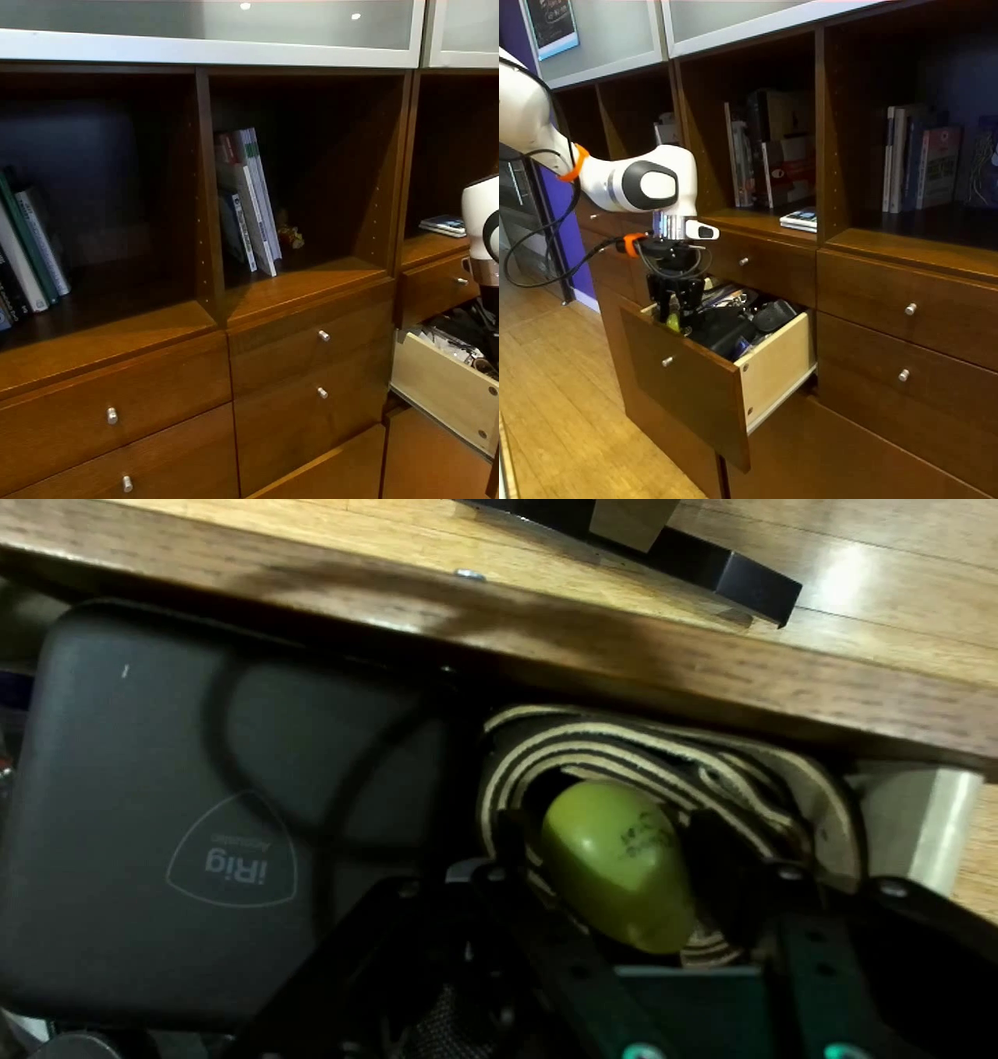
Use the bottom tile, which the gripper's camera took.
camera-to-point <681, 730> distance: 17.9 cm
the yellow egg at <617, 863> camera distance: 15.2 cm
the rolled strap at <607, 740> vs point <726, 1016> closest: point <726, 1016>
range the black iRig case at <233, 825> to the yellow egg at <617, 863>: 10.4 cm
depth of the black iRig case at <233, 825>: 15.6 cm
extra camera distance point <614, 808> compared to point <805, 960>: 6.7 cm
